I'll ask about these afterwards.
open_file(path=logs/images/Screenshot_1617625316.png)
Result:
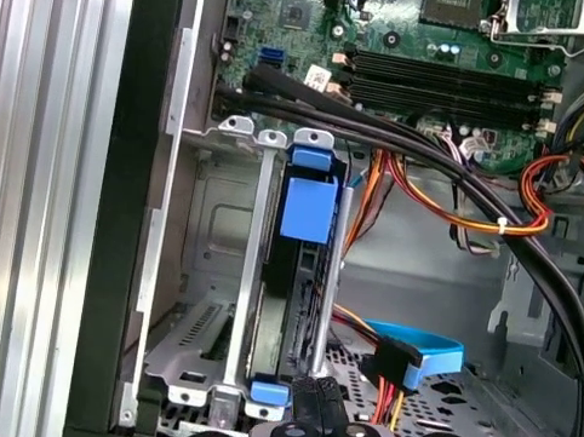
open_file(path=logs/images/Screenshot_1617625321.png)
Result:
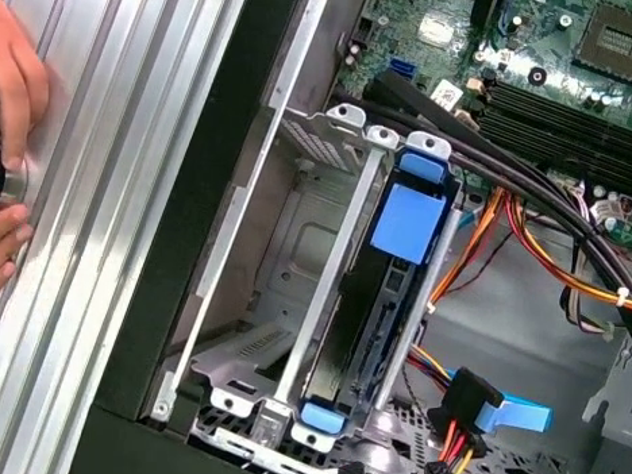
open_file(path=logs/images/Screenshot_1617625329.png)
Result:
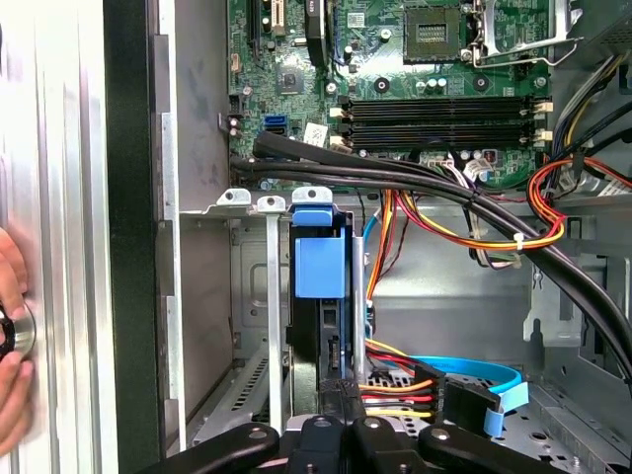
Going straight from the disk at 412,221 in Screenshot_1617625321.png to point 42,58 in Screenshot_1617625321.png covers 334 mm.
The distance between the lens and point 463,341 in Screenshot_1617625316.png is 369 mm.
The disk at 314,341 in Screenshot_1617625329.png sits 173 mm from the camera.
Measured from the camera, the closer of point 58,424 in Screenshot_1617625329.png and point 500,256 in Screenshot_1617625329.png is point 500,256 in Screenshot_1617625329.png.
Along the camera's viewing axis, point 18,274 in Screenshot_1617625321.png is 406 mm out.
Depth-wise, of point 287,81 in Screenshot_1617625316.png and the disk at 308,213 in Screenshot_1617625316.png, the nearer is the disk at 308,213 in Screenshot_1617625316.png.
